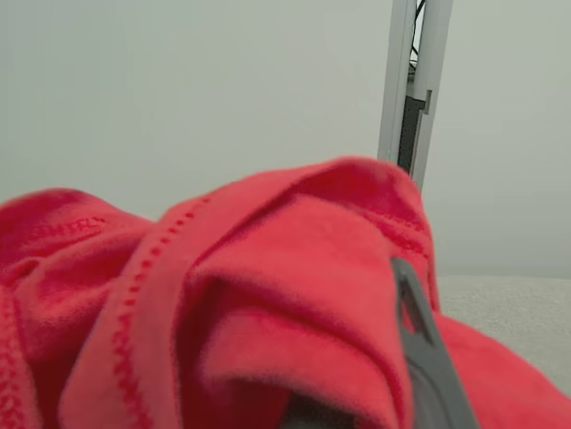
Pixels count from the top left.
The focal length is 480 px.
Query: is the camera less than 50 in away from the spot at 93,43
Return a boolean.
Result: True
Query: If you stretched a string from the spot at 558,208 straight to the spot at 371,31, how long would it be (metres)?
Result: ~0.420 m
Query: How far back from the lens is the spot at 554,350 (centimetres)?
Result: ~33.3 cm
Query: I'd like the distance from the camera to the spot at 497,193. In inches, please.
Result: ~28.5 in
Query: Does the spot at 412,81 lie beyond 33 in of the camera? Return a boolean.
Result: False
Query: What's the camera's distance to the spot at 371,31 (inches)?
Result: ~25.1 in
